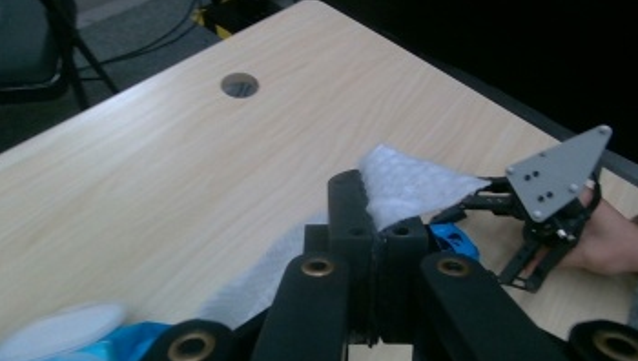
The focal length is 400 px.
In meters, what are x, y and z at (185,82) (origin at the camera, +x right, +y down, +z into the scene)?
(-0.172, -0.125, 0.509)

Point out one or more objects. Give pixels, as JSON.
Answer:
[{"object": "wipe", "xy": [411, 183]}]

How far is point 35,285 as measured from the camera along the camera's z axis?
1.124ft

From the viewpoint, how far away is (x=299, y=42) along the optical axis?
1.941 feet

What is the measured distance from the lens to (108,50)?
4.869ft

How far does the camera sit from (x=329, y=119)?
50.7cm

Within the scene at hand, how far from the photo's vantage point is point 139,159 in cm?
43.2

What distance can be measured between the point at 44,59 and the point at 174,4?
1.03m

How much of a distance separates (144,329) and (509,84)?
82.5cm

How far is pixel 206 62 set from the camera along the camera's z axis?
0.54m

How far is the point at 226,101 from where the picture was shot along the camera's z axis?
19.74 inches

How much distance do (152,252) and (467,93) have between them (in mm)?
473

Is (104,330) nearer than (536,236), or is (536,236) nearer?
(104,330)

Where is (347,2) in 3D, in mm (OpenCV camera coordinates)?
(69, -431, 954)

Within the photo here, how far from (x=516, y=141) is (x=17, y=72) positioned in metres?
0.91

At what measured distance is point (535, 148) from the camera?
1.750 ft

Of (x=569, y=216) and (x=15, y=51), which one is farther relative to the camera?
(x=15, y=51)

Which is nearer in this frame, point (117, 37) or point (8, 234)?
point (8, 234)
